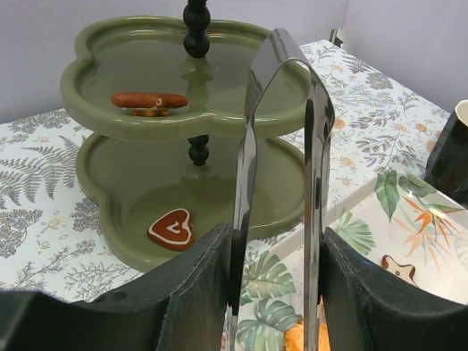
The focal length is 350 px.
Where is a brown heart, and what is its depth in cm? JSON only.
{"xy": [171, 229], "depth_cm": 35.3}
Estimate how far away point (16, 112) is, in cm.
45.6
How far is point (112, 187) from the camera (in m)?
0.388
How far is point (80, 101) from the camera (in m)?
0.250
